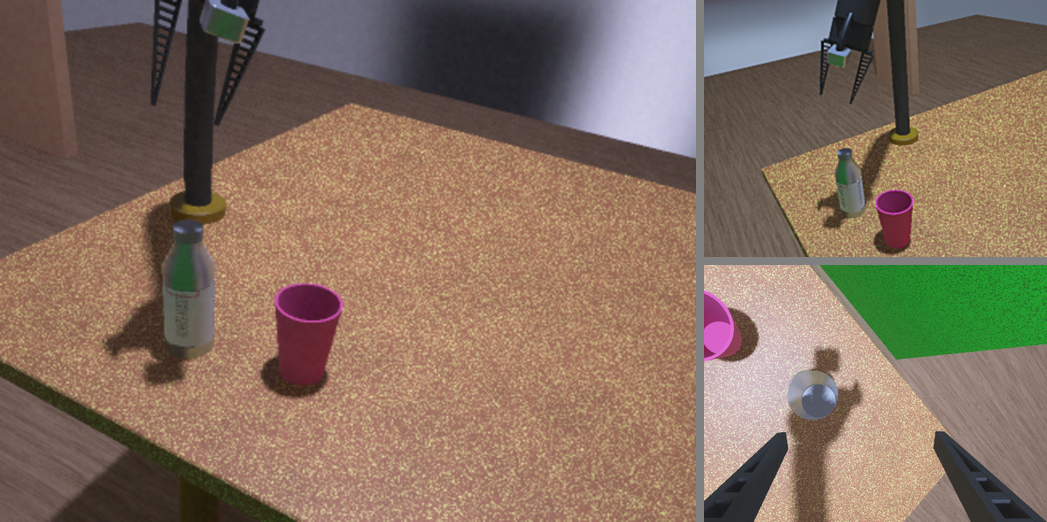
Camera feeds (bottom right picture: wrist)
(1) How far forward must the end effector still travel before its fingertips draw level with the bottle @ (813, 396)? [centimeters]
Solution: About 10.7 cm, forward only.
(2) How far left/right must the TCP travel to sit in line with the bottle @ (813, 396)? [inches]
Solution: It comes to 1.6 in to the left.
